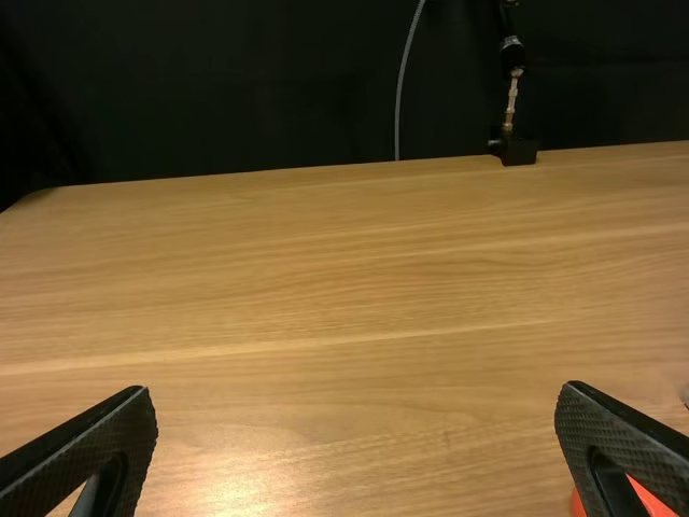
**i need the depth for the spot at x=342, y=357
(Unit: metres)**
0.297 metres.

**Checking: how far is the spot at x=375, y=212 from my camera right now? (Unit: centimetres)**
47.4 centimetres.

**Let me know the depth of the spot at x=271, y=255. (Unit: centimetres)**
41.0 centimetres.

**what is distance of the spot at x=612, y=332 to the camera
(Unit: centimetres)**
30.5 centimetres.

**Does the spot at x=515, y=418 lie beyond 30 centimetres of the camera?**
No.

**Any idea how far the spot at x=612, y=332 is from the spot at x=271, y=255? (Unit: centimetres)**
29.2 centimetres.

